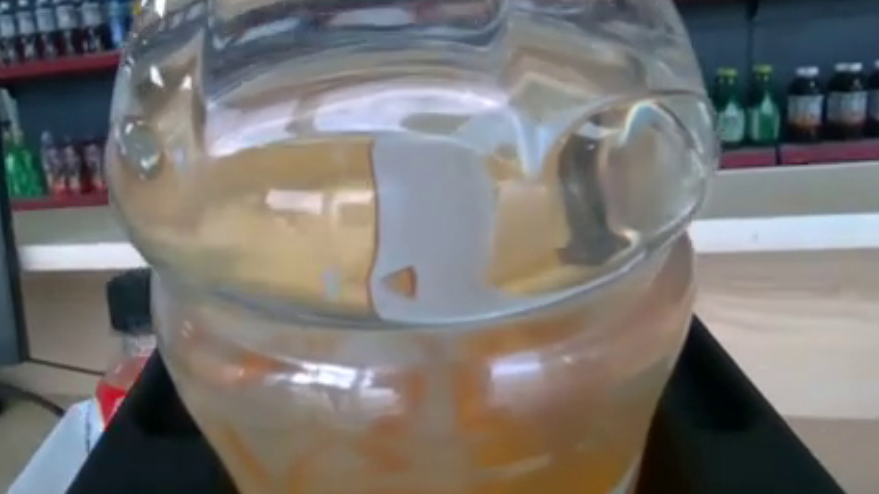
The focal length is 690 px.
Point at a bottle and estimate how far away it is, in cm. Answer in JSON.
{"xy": [802, 90], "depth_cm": 160.5}
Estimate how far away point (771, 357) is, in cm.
48.7
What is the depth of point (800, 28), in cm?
167.3
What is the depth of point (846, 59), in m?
1.669
